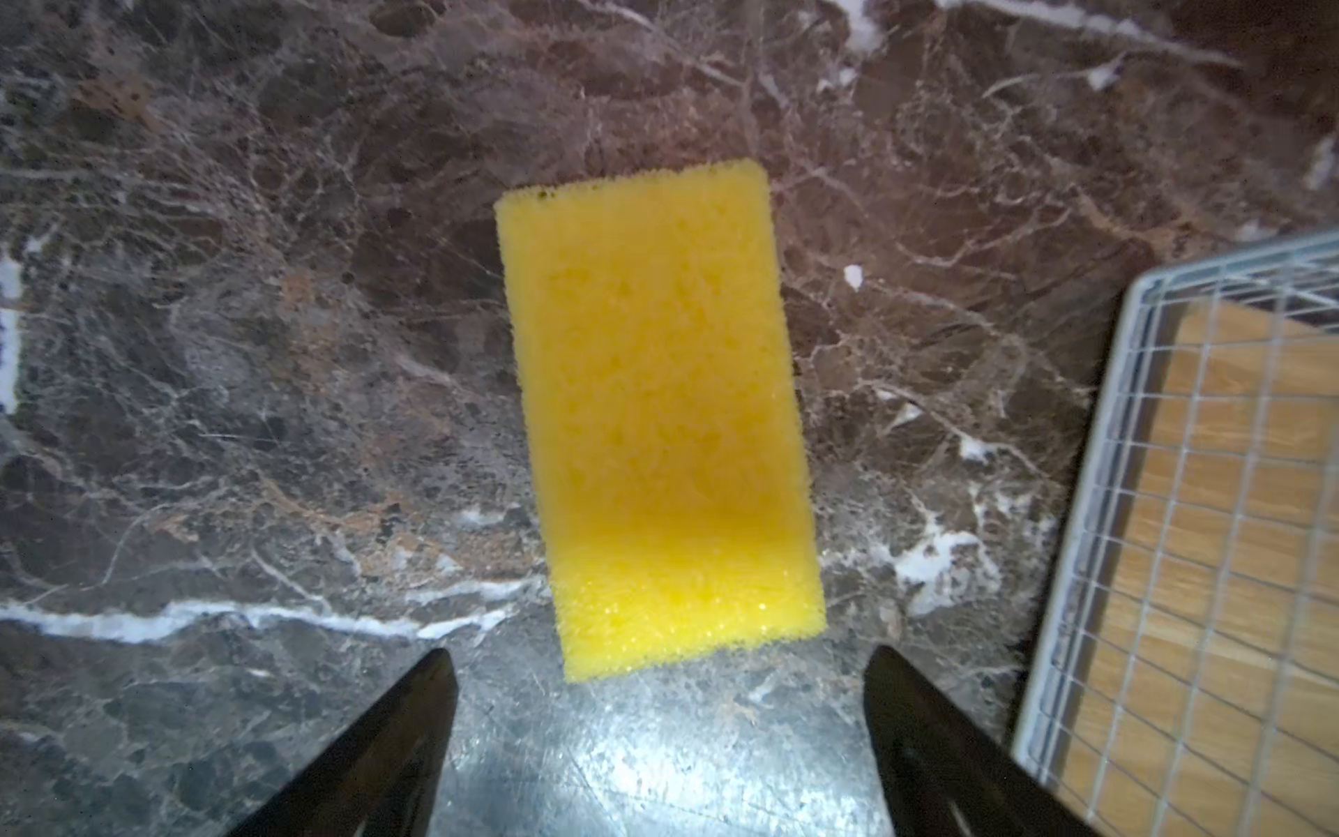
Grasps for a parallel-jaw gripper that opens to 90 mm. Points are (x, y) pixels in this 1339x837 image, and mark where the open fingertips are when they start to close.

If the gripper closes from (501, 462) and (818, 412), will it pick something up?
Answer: Yes

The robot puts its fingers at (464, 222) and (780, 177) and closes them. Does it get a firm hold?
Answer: No

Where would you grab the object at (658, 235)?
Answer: [[503, 446], [812, 394]]

